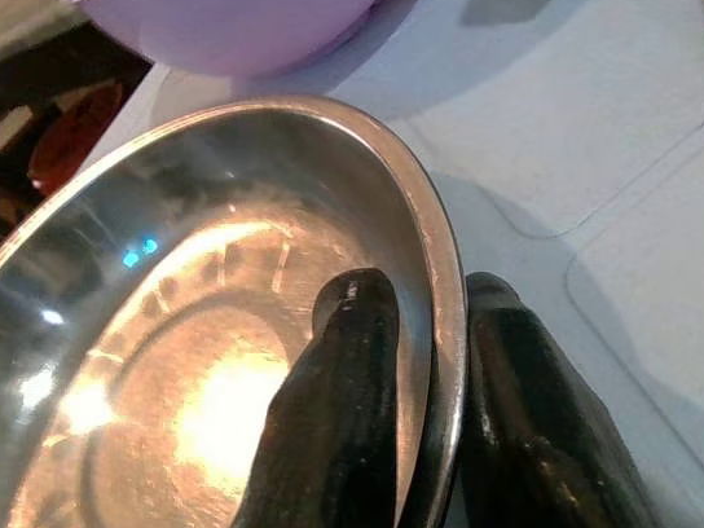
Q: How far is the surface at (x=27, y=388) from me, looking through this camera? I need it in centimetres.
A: 16.7 centimetres
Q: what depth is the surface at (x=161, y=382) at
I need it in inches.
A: 6.0 inches
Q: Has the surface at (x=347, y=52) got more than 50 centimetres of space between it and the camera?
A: no
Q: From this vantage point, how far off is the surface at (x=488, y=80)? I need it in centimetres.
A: 14.9 centimetres
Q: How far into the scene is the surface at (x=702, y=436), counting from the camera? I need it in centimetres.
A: 8.1 centimetres
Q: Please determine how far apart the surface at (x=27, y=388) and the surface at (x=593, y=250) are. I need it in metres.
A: 0.168 metres
